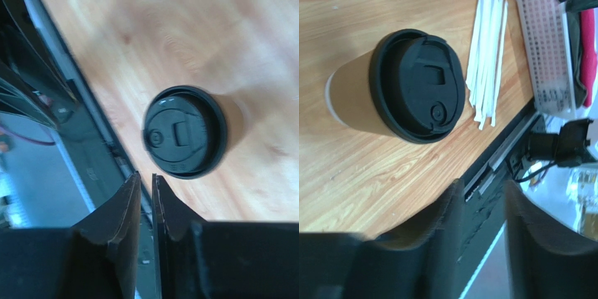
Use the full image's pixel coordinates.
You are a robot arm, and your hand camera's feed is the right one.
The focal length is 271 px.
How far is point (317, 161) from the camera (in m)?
0.240
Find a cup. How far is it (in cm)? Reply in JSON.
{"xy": [396, 87], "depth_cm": 18.3}
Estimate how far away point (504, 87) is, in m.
0.515
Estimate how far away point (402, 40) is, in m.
0.197
